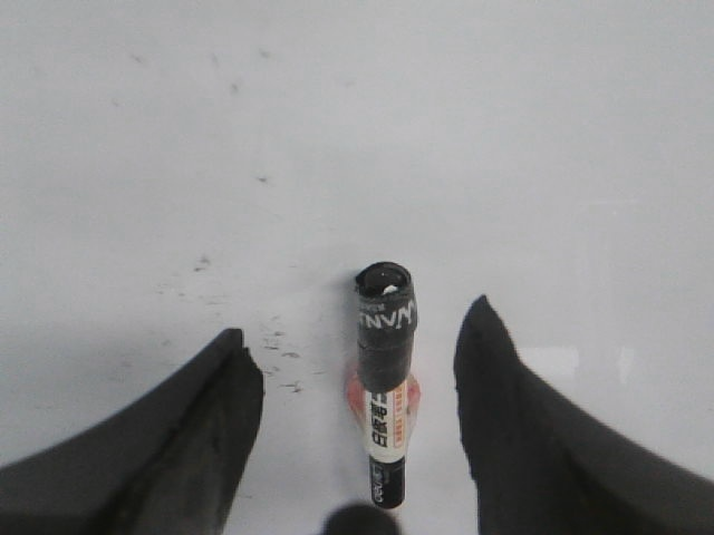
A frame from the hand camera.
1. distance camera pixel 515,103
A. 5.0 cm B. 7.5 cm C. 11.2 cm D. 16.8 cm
D.
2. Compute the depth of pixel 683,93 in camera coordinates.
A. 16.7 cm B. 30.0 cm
A.
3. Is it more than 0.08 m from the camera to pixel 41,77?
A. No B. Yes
B.
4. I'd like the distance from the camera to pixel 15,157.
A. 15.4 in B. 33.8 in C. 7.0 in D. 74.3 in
C.
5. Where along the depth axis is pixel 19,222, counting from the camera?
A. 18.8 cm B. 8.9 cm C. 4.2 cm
A.
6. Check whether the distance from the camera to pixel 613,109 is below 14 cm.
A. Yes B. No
B.
